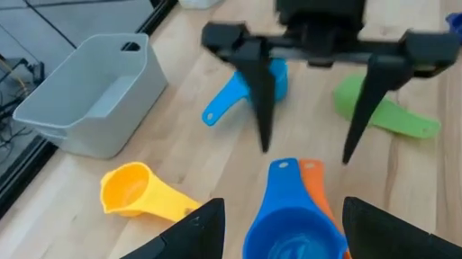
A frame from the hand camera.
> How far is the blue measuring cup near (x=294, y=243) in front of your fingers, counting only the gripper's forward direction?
12.9 cm
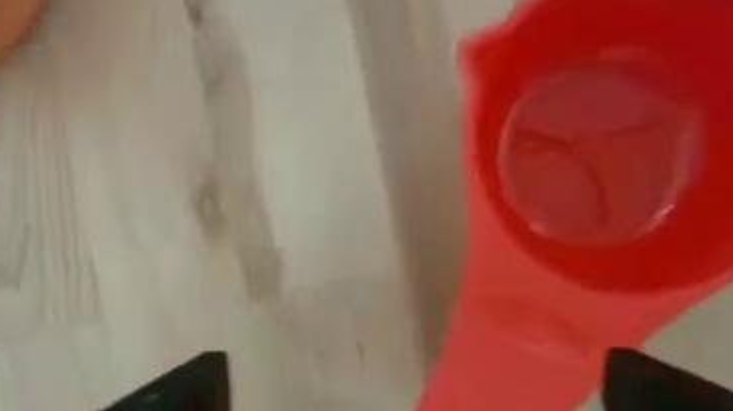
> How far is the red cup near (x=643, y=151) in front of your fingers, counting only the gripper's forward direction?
7.8 cm
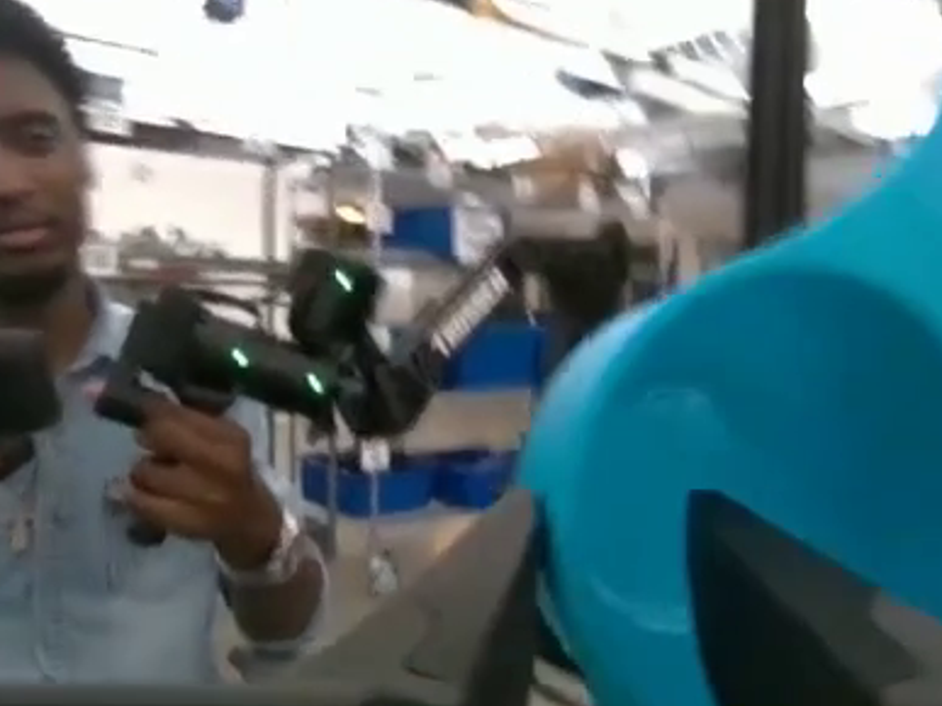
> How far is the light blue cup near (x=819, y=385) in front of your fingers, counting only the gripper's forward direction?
2.7 cm
